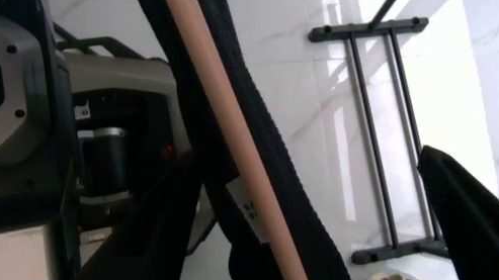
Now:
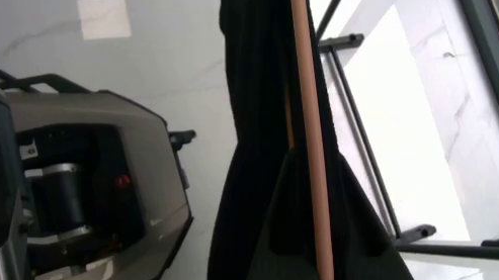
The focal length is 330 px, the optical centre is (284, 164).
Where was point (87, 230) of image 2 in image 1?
[129, 195]
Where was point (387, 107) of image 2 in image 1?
[443, 100]
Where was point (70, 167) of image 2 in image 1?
[118, 131]
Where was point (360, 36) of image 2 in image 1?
[424, 21]
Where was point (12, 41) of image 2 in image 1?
[74, 1]
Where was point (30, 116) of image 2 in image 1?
[86, 78]
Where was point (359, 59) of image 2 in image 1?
[419, 45]
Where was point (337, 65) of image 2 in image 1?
[395, 50]
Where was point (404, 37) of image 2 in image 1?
[473, 25]
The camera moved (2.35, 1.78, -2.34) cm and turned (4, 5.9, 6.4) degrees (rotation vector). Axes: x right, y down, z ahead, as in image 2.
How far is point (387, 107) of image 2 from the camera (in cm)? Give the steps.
In image 1: (443, 100)
Lens distortion: small
With the camera's turn undone = (443, 100) rotated by (-4, -5.9, -6.4) degrees = (395, 111)
Disparity in x = 395 - 387 = 8 px, too small to triangulate
Depth ≈ 115.4 cm
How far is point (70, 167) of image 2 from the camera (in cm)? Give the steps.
In image 1: (118, 131)
Lens distortion: small
With the camera's turn undone = (118, 131) rotated by (-4, -5.9, -6.4) degrees = (72, 175)
Disparity in y = 175 - 167 = 8 px, too small to triangulate
Depth ≈ 74.5 cm
